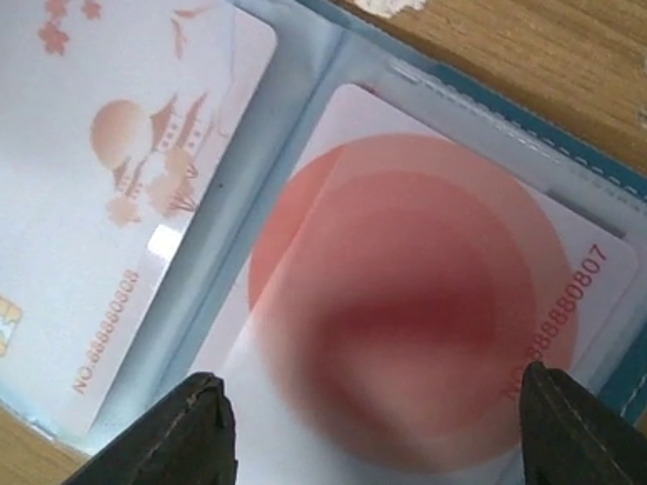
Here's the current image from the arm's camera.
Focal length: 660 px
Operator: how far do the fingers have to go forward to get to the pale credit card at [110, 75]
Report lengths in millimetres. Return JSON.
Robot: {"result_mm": 40}
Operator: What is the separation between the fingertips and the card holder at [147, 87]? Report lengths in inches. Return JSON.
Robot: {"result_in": 2.6}
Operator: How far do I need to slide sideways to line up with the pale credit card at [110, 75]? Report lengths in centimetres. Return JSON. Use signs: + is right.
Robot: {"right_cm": -4.7}
